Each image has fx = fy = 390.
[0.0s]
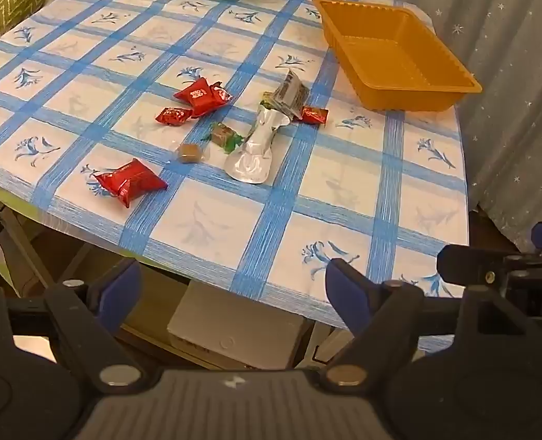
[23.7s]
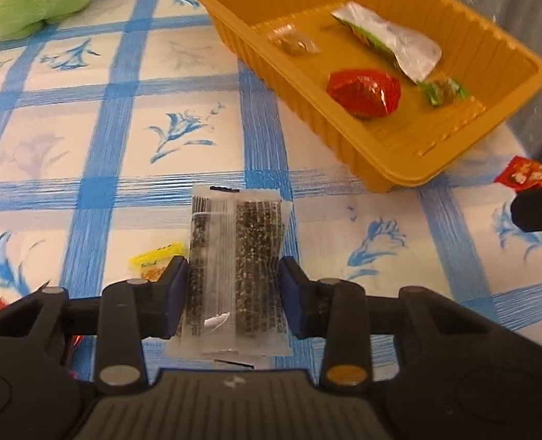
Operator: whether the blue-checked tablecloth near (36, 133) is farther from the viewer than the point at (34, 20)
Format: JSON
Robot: {"answer": false}
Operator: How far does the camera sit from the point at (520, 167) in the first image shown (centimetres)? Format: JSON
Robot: {"answer_cm": 125.0}
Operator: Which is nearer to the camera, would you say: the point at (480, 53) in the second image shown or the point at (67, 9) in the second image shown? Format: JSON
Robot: {"answer": "point at (480, 53) in the second image shown"}
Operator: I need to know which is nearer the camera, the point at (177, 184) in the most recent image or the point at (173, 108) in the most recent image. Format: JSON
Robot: {"answer": "point at (177, 184) in the most recent image"}
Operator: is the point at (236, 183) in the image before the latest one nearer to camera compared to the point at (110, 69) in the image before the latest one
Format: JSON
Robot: {"answer": true}
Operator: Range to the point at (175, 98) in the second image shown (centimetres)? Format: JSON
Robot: {"answer_cm": 29.7}
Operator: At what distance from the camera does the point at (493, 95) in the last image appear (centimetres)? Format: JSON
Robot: {"answer_cm": 29.4}
